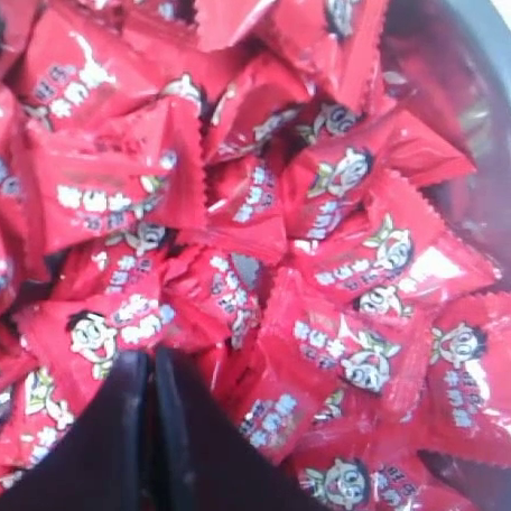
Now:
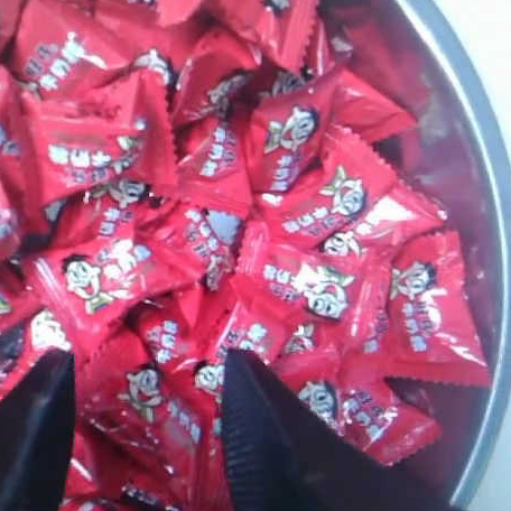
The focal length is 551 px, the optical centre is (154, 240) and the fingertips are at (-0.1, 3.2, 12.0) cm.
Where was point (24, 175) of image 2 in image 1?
[25, 219]
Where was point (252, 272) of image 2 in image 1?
[282, 330]
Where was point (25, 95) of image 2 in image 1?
[32, 126]
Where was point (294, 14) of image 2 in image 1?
[356, 42]
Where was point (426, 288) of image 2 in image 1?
[474, 355]
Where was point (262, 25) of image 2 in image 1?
[322, 54]
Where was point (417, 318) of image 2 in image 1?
[462, 390]
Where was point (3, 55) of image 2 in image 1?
[10, 75]
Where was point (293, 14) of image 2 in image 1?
[355, 42]
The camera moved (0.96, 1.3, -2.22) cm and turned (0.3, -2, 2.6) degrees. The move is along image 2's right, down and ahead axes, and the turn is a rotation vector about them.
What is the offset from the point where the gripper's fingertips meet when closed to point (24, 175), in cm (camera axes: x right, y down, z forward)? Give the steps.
Match in image 1: (25, 219)
Lens distortion: small
Corrected for the turn = (25, 219) rotated by (-0.3, 2, -2.6) degrees = (44, 227)
Parallax in y = 227 - 175 = 52 px
Pixels from centre = 227 - 240 = -13 px
Depth = (focal length * move down - pixels from centre * move ahead) / parallax = (551 * 1.3 - (-13) * (-2.22)) / 52 = (716.3 - 28.86) / 52 = 687.44 / 52 = 13.2 cm
Right of the camera = (x - centre x) * depth / focal length = (24 - 154) * 13.2 / 551 = -3.1 cm
Down from the camera = (y - centre y) * depth / focal length = (175 - 240) * 13.2 / 551 = -1.6 cm
Offset = (right, down, depth) - fingertips = (-3.1, -1.6, 13.2) - (-0.1, 3.2, 12.0) = (-3.0, -4.8, 1.2) cm
Between the fingers? no
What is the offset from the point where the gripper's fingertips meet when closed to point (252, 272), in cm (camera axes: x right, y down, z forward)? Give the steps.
Match in image 1: (282, 330)
Lens distortion: small
Corrected for the turn = (282, 330) rotated by (-0.3, 2, -2.6) degrees = (307, 327)
Parallax in x = 307 - 252 = 55 px
Pixels from centre = 307 - 154 = 153 px
Depth = (focal length * move right - pixels from centre * move ahead) / parallax = (551 * 0.96 - 153 * (-2.22)) / 55 = (528.96 - (-339.66)) / 55 = 868.62 / 55 = 15.8 cm
Right of the camera = (x - centre x) * depth / focal length = (252 - 154) * 15.8 / 551 = 2.8 cm
Down from the camera = (y - centre y) * depth / focal length = (272 - 240) * 15.8 / 551 = 0.9 cm
Offset = (right, down, depth) - fingertips = (2.8, 0.9, 15.8) - (-0.1, 3.2, 12.0) = (2.9, -2.3, 3.8) cm
Between the fingers? no
